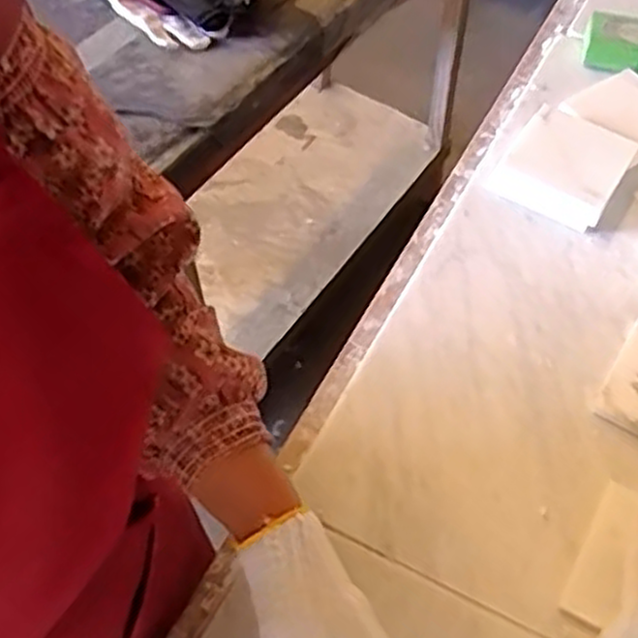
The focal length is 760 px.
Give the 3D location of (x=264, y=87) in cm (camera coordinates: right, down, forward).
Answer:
(-6.5, -28.3, 94.6)

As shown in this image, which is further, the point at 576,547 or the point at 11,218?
the point at 576,547

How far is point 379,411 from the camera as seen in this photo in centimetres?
59.5

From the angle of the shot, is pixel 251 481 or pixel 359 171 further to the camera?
pixel 359 171

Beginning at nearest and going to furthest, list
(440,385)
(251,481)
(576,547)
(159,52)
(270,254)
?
(251,481) → (576,547) → (440,385) → (159,52) → (270,254)

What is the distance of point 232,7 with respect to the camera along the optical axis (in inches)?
37.23

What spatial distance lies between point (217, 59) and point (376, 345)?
470 millimetres

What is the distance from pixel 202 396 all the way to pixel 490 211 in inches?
15.76

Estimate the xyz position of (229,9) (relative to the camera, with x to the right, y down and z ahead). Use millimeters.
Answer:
(-107, -377, 945)

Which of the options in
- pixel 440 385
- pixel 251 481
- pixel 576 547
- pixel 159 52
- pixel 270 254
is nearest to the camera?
pixel 251 481

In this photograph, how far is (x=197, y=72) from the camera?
35.71 inches

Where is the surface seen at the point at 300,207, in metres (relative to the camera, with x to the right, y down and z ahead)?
(-0.036, -0.229, 1.583)

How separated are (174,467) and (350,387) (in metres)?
0.221

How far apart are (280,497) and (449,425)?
0.220 metres

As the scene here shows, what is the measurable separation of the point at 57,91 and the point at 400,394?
14.03 inches

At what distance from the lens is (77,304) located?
0.921 feet

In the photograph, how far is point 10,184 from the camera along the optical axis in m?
0.254

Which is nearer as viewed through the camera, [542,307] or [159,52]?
[542,307]

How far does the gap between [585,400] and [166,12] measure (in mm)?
702

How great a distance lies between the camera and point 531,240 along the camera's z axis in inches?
26.92

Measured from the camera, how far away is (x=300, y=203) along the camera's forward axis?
160.6cm

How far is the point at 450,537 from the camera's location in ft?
1.746

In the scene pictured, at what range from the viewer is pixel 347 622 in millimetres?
379
